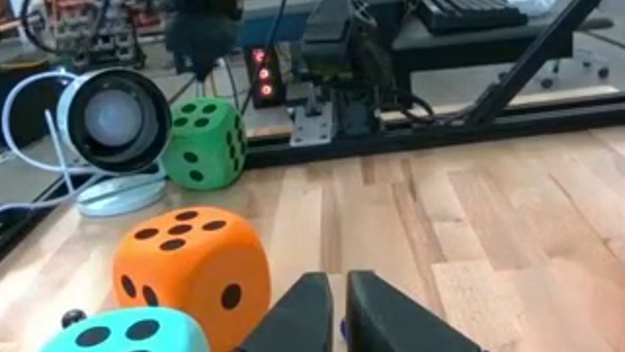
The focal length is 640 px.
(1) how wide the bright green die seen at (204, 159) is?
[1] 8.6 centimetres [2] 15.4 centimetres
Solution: 1
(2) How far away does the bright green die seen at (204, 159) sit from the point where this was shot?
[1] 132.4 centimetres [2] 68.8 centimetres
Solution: 2
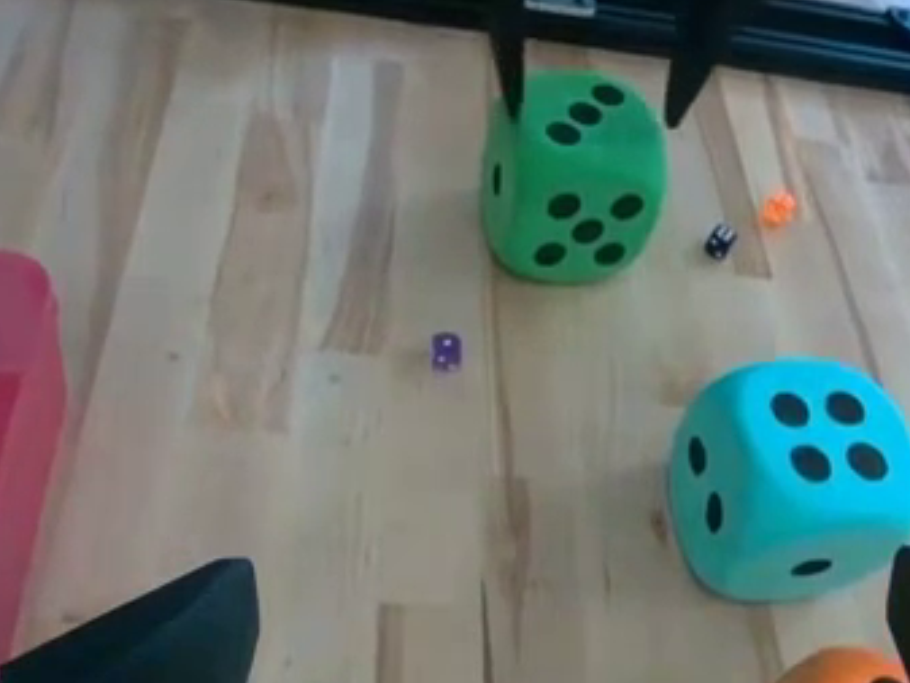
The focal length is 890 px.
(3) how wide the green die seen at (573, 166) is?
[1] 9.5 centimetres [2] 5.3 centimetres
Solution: 1
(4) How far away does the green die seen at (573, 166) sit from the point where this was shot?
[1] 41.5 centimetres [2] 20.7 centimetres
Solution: 1
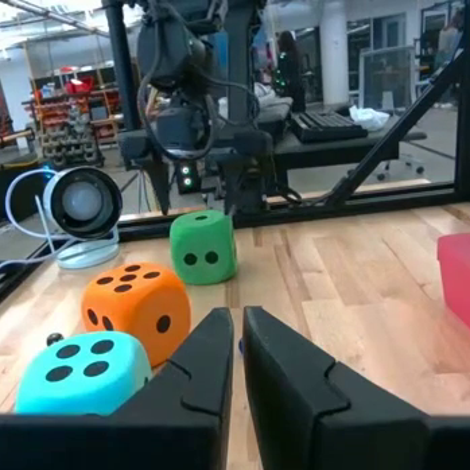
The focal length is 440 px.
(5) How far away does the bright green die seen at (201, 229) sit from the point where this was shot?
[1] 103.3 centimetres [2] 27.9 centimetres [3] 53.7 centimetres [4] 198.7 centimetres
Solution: 3
